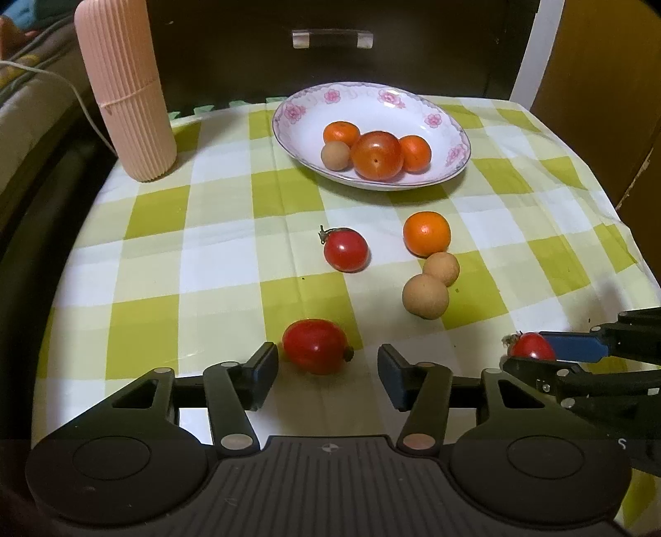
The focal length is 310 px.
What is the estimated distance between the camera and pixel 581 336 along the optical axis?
14.1cm

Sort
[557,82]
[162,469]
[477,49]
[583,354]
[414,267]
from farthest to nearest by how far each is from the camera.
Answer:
[557,82]
[477,49]
[414,267]
[583,354]
[162,469]

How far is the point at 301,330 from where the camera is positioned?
152 millimetres

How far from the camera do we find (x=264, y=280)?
0.663 feet

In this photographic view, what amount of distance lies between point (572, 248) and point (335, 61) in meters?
0.34

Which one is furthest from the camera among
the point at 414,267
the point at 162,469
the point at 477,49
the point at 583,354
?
the point at 477,49

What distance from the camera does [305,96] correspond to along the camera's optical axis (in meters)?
0.28

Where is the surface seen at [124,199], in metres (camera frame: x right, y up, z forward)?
(-0.193, 0.075, 0.236)

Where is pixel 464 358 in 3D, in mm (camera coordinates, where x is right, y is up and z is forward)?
(86, -50, 179)

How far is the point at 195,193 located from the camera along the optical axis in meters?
0.24

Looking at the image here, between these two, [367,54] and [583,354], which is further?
[367,54]

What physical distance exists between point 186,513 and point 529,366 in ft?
0.59

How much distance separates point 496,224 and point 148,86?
317 millimetres

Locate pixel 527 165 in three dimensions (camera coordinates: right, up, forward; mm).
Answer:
(232, 134, 290)

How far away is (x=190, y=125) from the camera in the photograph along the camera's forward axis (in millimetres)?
301

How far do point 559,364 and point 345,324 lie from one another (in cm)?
13.0

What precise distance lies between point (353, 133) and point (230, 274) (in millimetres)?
161

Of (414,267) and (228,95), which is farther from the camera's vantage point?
(228,95)

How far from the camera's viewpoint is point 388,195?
252 mm

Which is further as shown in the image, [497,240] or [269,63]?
[269,63]

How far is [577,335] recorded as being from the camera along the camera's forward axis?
0.14 metres

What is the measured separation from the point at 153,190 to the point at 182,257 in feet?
0.31

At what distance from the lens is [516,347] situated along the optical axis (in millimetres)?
167
